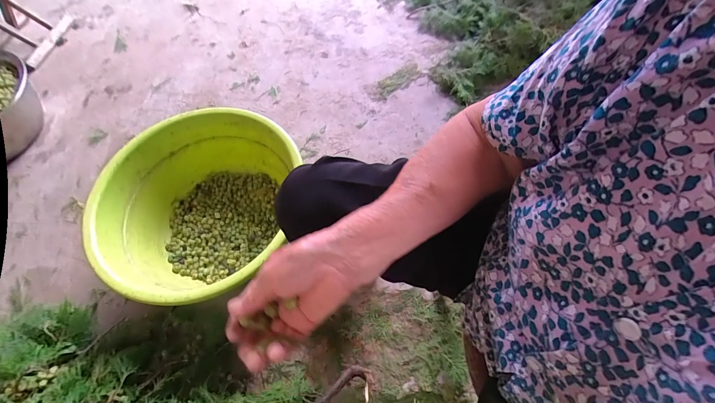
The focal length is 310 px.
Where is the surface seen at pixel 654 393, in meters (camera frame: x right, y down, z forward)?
(0.173, 0.112, 0.183)

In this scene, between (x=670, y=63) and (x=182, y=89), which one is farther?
(x=182, y=89)

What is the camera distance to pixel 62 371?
607mm

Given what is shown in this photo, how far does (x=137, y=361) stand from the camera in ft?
1.959

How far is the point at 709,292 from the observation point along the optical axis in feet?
0.536

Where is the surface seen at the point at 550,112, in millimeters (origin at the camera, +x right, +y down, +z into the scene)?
(139, -64, 228)

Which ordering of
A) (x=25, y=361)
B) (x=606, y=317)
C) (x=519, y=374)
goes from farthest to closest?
(x=25, y=361)
(x=519, y=374)
(x=606, y=317)

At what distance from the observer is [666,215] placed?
0.578 feet

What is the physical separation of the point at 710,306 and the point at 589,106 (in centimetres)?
13.1

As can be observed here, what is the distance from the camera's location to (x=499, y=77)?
97.7cm

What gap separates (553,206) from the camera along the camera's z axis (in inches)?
9.22

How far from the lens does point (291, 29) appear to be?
3.824 ft

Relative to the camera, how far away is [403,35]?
1.131m

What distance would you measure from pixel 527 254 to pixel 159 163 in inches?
33.05

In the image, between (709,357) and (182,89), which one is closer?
(709,357)

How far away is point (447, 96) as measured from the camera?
0.973 m

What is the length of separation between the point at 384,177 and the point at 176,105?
95.6 centimetres

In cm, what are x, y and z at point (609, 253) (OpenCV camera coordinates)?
(16.3, 3.3, 20.3)

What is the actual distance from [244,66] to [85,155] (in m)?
0.562

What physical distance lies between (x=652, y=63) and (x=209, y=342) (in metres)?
0.800

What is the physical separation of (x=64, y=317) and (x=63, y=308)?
26mm

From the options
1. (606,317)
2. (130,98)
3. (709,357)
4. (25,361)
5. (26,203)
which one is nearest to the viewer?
(709,357)

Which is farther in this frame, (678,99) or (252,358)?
(252,358)
